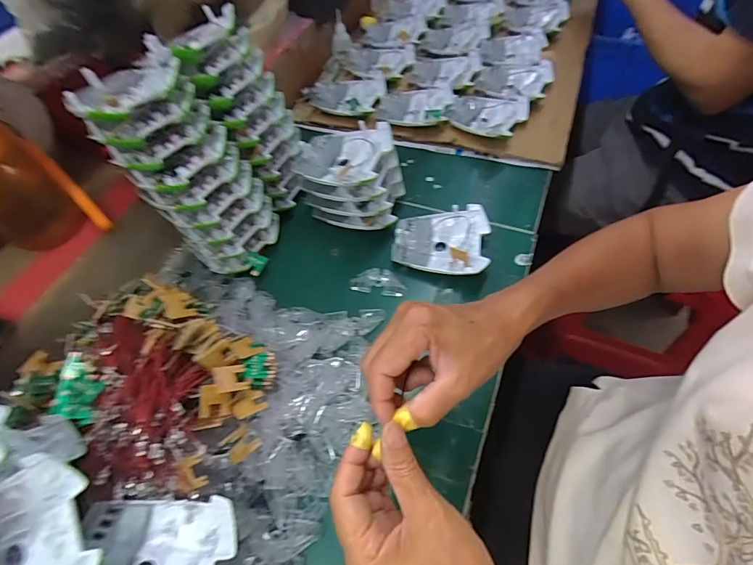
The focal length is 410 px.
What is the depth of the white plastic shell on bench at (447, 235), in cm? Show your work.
Opposite edges: (394, 233), (490, 233)
True span ≈ 11.5 cm
Apparent span = 490 - 394 = 96 px
Depth = focal length × true span / apparent span = 410 × 11.5 / 96 = 49.1 cm
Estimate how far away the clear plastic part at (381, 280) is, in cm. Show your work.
Opposite edges: (349, 280), (406, 289)
True span ≈ 6.8 cm
Apparent span = √((406 - 349)² + (289 - 280)²) = 58 px
Depth = focal length × true span / apparent span = 410 × 6.8 / 58 = 48.1 cm
